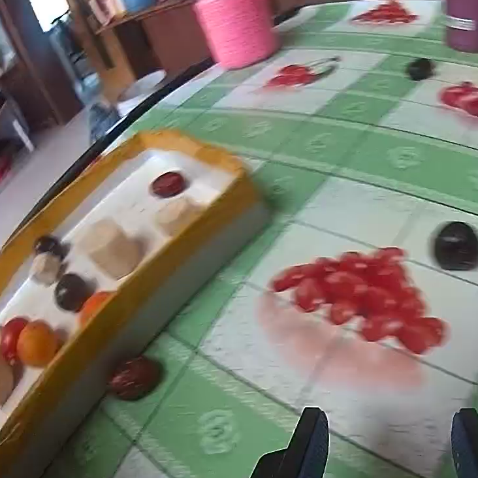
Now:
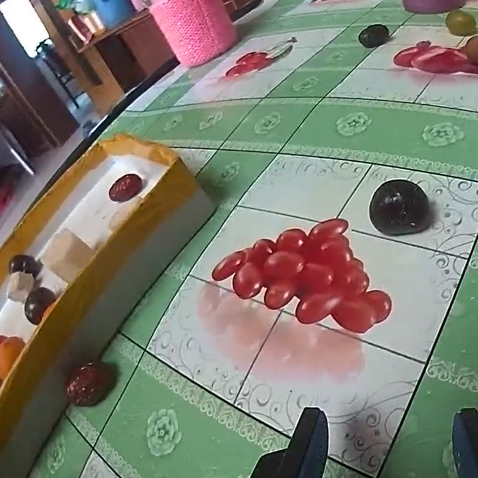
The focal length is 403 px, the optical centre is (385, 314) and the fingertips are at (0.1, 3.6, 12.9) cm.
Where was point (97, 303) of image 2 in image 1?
[150, 300]
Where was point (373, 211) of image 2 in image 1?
[434, 247]
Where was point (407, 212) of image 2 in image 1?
[463, 252]
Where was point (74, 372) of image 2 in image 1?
[119, 366]
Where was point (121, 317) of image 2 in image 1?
[168, 316]
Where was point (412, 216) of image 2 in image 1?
[466, 255]
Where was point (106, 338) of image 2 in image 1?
[152, 335]
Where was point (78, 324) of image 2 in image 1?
[128, 319]
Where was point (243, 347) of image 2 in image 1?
[306, 357]
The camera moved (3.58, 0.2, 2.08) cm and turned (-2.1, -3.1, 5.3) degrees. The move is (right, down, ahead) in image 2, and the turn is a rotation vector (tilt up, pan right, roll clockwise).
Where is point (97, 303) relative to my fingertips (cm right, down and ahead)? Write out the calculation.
Same point in image 1: (150, 300)
Lens distortion: too large to triangulate
Depth ≈ 16.4 cm
Right of the camera ≈ -14.4 cm
Down from the camera ≈ -0.6 cm
Offset = (right, down, depth) − fingertips = (-14.4, -0.6, 16.4) − (0.1, 3.6, 12.9) = (-14.5, -4.2, 3.5) cm
Between the fingers? no
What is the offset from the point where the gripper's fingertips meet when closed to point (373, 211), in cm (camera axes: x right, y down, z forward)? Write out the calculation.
Same point in image 1: (434, 247)
Lens distortion: small
Corrected for the turn = (434, 247) rotated by (2.1, 3.1, -5.3) degrees = (449, 226)
Disparity in x = 449 − 373 = 76 px
Pixels from centre = 449 − 385 = 64 px
Depth = (focal length × move right − pixels from centre × move ahead) / disparity = (403 × 3.58 − 64 × 2.08) / 76 = (1442.74 − 133.12) / 76 = 1309.62 / 76 = 17.2 cm
Right of the camera = (x − centre x) × depth / focal length = (373 − 385) × 17.2 / 403 = -0.5 cm
Down from the camera = (y − centre y) × depth / focal length = (211 − 314) × 17.2 / 403 = -4.4 cm
Offset = (right, down, depth) − fingertips = (-0.5, -4.4, 17.2) − (0.1, 3.6, 12.9) = (-0.6, -8.0, 4.3) cm
Between the fingers? no
